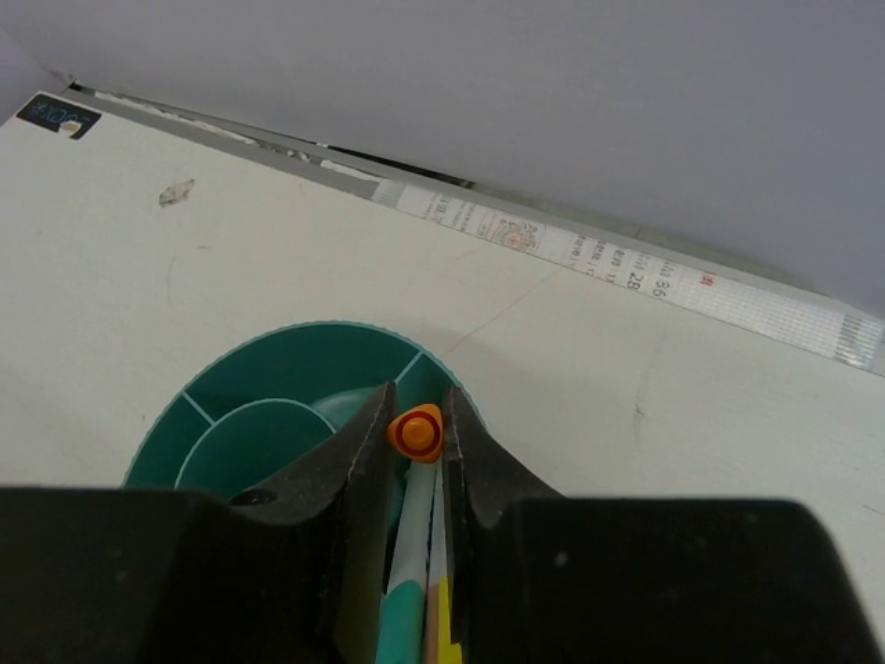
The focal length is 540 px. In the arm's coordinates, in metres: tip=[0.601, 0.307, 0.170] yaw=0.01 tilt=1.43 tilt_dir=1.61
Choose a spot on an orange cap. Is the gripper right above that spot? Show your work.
Orange cap: pixel (416, 432)
Spot straight below the gripper: (489, 515)
Gap right in the image ≈ 0.005 m, ignoring height (the point only appears left of the landing spot because of the viewpoint)
Gap up in the image ≈ -0.018 m, ignoring height (the point only appears above the landing spot because of the viewpoint)
Image right, in the arm's axes = (cos(yaw), sin(yaw)) = (cos(0.01), sin(0.01)) = (1.000, 0.010)
Image up, in the arm's axes = (-sin(yaw), cos(yaw)) = (-0.010, 1.000)
Move = gap right * image right + gap up * image up = 0.005 * (1.000, 0.010) + (-0.018) * (-0.010, 1.000) = (0.005, -0.018) m
Goal = tip + move = (0.601, 0.307) + (0.005, -0.018) = (0.606, 0.289) m
Length of the move = sqrt(0.005^2 + (-0.018)^2) = 0.019 m
Lined up (within 0.02 m)? 0.019 < 0.02, so yes
